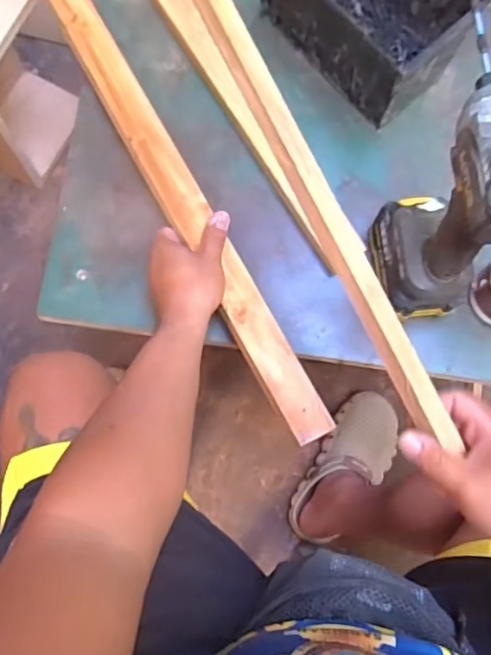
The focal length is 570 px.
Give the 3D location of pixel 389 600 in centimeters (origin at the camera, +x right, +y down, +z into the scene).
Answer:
(11.0, 20.8, 41.5)

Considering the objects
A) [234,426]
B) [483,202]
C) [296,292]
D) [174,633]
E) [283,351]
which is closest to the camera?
[483,202]

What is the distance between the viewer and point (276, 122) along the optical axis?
43.2 centimetres

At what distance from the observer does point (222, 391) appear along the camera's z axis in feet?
3.343

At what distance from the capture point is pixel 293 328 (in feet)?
2.026

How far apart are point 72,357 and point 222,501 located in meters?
0.529

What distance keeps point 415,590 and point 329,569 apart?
0.084 meters

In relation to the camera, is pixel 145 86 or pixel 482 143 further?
pixel 145 86

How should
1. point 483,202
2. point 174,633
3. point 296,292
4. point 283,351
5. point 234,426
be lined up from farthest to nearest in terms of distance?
point 234,426, point 296,292, point 283,351, point 174,633, point 483,202

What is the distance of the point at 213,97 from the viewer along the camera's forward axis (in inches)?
25.90

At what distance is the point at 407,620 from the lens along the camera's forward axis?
0.407m

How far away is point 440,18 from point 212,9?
312 mm

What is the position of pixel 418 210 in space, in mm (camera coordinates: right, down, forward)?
(164, -108, 555)

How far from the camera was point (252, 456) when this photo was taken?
1.010 meters

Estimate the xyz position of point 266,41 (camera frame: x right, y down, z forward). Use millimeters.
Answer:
(24, -314, 679)

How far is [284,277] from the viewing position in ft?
2.041

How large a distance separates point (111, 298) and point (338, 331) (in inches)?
9.42

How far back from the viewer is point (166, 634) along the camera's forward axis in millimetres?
444

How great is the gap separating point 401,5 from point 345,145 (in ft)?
0.520

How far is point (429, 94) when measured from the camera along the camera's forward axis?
0.668 metres

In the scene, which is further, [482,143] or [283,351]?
[283,351]

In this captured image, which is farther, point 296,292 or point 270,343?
point 296,292

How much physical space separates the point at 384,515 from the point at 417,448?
407 millimetres
